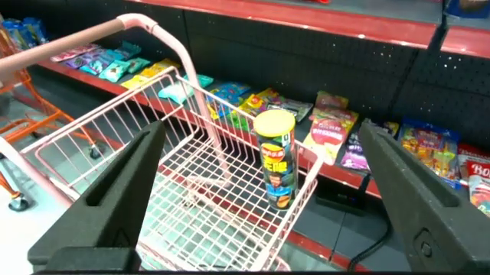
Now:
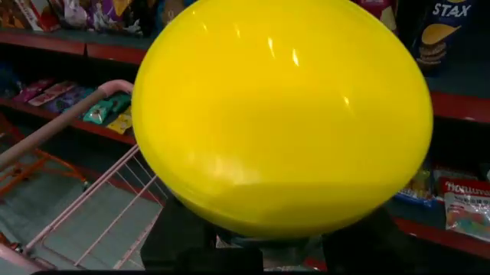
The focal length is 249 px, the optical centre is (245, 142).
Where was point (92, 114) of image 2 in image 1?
[108, 72]
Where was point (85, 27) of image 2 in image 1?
out of view
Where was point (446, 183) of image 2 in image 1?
[473, 166]
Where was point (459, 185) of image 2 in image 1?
[487, 168]
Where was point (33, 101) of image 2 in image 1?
[53, 58]
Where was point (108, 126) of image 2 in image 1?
[122, 84]
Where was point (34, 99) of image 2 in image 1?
[54, 55]
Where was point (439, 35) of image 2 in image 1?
out of view
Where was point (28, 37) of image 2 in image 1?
out of view
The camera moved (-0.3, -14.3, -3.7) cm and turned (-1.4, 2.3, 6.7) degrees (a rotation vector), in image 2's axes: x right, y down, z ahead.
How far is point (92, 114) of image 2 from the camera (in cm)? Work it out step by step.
In image 1: (108, 72)
Lens distortion: small
Without the rotation = (108, 72) rotated by (1.4, -2.3, -6.7) degrees = (86, 81)
Disparity in y = 81 − 114 = -33 px
Pixels from centre = 81 − 142 = -61 px
Depth = (focal length × move down − pixels from centre × move ahead) / disparity = (249 × (-14.3) − (-61) × (-3.7)) / (-33) = (-3560.7 − 225.7) / (-33) = -3786.4 / (-33) = 114.7 cm
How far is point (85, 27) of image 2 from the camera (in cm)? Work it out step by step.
In image 1: out of view, so can't triangulate
Estimated depth ≈ 81.7 cm
